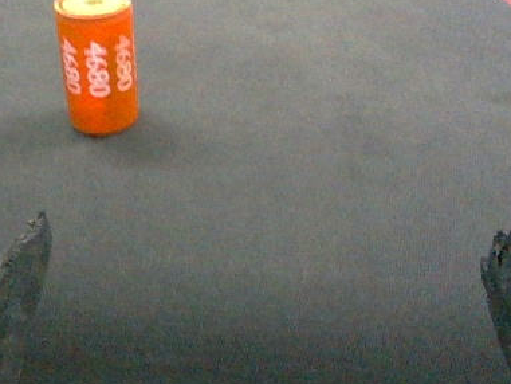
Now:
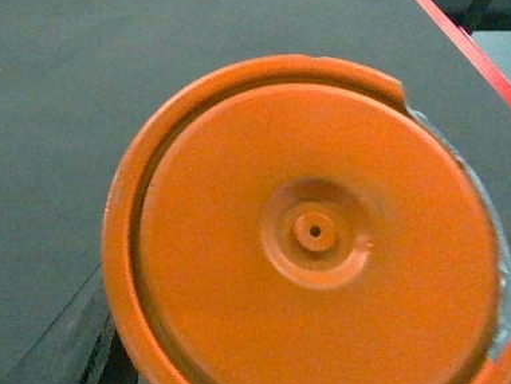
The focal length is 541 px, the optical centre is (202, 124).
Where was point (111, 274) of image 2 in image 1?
moved
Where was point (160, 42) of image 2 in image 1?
out of view
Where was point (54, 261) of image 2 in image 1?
[14, 108]
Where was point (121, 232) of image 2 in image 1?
moved
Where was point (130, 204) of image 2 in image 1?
moved
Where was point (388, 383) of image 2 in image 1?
out of view
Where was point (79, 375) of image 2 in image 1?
on the gripper
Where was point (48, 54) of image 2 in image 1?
out of view
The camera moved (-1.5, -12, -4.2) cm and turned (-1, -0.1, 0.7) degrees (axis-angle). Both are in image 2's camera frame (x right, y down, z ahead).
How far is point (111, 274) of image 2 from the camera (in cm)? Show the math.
Same point in image 1: it moved, so can't triangulate
Depth by eye ≈ 6.6 cm
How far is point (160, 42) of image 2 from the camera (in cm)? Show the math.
Same point in image 1: out of view, so can't triangulate
Depth by eye ≈ 78.0 cm
